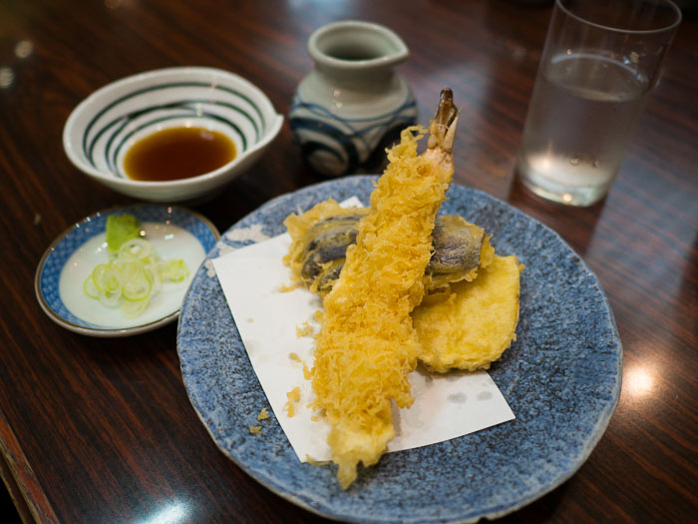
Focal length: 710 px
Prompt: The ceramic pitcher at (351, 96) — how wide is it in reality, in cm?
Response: 6.3 centimeters

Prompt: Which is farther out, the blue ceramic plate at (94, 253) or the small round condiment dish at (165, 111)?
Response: the small round condiment dish

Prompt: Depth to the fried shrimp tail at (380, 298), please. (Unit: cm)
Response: 29.6 centimeters

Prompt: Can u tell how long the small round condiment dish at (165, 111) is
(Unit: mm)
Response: 127 millimeters

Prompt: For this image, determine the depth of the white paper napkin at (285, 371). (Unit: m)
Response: 0.300 meters

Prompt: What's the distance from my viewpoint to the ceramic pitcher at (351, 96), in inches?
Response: 14.8 inches

